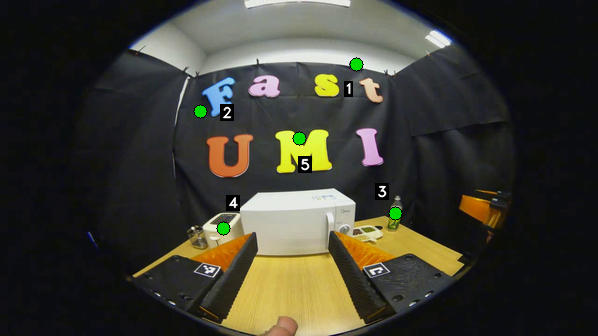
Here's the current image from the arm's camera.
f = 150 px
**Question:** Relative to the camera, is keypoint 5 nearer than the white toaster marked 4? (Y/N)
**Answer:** N

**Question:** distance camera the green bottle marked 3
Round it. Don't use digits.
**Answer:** Sixty-one centimetres

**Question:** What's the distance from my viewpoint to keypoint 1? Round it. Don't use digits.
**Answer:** Ninety-nine centimetres

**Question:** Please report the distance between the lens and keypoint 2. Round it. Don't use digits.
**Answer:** Eighty-six centimetres

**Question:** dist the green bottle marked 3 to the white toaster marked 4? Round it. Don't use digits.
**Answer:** Seventy-nine centimetres

